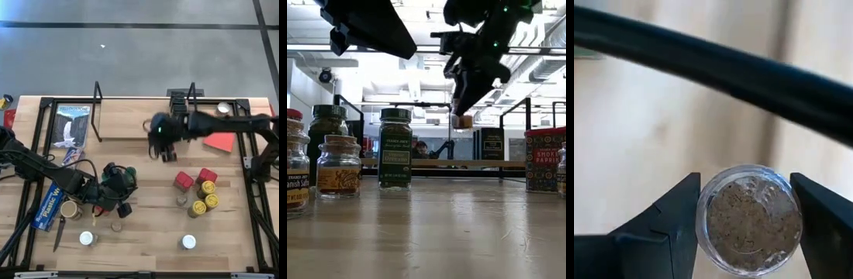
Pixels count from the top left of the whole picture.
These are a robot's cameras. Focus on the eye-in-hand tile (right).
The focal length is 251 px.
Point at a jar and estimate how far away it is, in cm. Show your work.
Location: (749, 221)
Edges: (697, 221), (802, 221)
Size in pixels = 802 - 697 = 105 px
Actual size ~ 3.6 cm
Distance = focal length * actual size / size in pixels = 251 * 3.6 / 105 = 8.6 cm
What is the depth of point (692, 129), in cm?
23.4
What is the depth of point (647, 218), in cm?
6.6
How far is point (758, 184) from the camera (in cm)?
8.6
